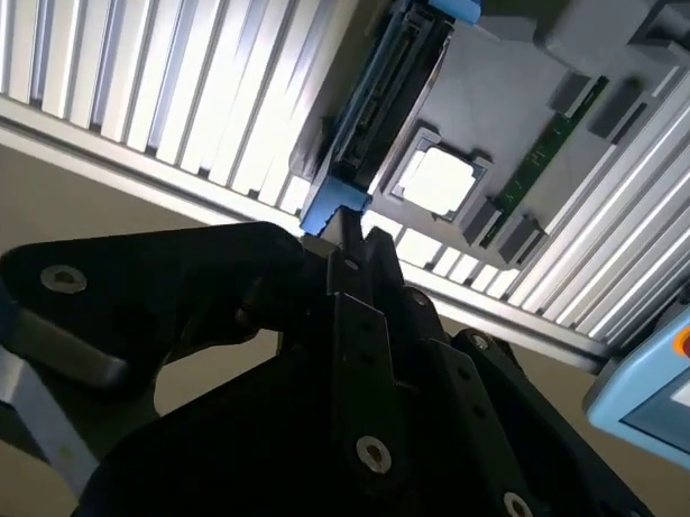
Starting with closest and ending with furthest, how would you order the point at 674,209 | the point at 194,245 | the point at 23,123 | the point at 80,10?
the point at 194,245 < the point at 80,10 < the point at 23,123 < the point at 674,209

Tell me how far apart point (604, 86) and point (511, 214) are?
0.323ft

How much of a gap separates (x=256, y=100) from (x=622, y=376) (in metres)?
0.396

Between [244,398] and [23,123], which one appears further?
[23,123]

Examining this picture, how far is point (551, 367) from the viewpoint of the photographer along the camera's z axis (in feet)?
1.493

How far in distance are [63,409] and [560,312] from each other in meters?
0.425

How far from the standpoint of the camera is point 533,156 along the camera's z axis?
0.319 m

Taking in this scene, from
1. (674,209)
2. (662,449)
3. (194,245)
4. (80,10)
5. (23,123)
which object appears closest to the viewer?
(194,245)

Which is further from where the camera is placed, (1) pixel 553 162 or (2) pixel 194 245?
(1) pixel 553 162

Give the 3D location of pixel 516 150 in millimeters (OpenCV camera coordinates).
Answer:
(125, -78, 323)

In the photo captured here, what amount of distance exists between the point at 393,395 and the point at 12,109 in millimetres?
366

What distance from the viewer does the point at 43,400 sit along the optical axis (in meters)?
0.064

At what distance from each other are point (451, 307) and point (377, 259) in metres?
0.286

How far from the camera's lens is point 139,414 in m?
0.068

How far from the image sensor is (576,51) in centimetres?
16.8

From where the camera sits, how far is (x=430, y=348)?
0.326 feet

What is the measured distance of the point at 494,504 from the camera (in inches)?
2.58

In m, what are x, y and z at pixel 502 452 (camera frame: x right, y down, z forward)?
(0.027, 0.034, 0.077)

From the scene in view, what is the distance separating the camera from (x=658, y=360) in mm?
393

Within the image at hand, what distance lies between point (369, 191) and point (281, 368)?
4.46 inches

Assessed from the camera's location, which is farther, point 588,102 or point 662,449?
point 662,449

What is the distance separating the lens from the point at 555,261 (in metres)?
0.383

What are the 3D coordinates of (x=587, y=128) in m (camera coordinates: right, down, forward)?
(0.172, -0.092, 0.314)
